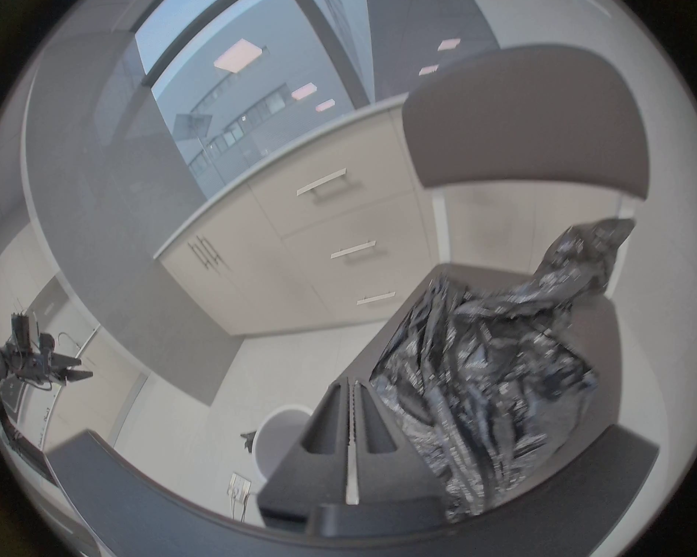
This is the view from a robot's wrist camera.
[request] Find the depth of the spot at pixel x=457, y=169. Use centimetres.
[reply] 26
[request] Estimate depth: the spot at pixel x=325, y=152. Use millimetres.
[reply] 439
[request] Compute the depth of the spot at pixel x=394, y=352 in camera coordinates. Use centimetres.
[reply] 23
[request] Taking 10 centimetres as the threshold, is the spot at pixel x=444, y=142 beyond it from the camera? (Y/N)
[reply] Y
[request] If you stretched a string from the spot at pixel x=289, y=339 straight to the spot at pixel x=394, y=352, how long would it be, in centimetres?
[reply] 94
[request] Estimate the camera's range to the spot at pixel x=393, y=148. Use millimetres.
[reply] 413
